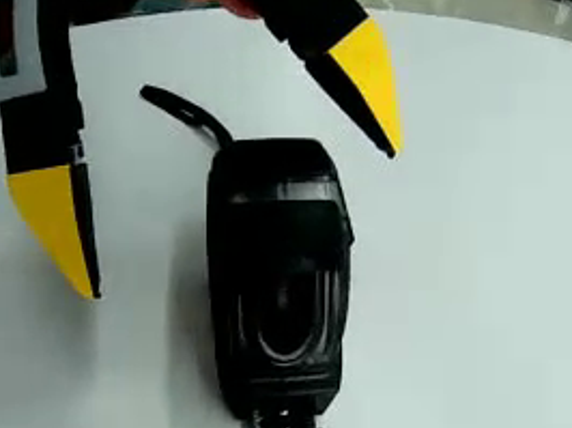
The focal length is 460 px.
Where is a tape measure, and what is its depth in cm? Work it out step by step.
Pixel: (280, 278)
Opposite edges: (209, 273), (350, 235)
Span in the image = √((350 − 209)² + (273 − 235)²) = 146 px
True span ≈ 4.4 cm
Depth = focal length × true span / span in the image = 460 × 4.4 / 146 = 13.9 cm
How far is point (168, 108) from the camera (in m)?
0.30
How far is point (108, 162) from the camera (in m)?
0.27
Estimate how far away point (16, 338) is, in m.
0.19
